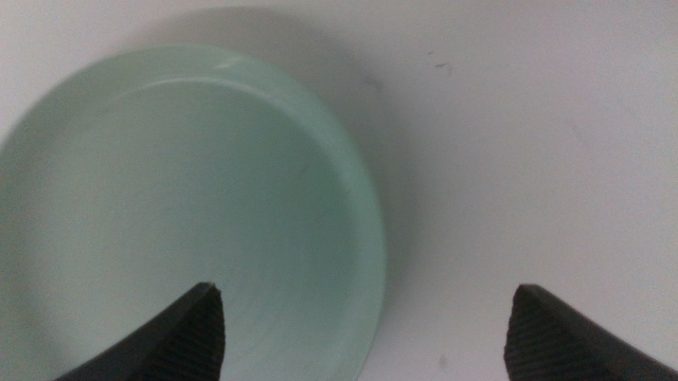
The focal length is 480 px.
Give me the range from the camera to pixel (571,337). 8.9 centimeters.
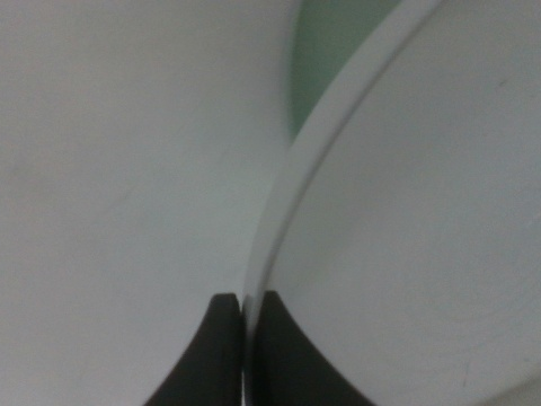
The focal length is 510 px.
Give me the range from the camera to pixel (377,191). 13.3 centimeters.
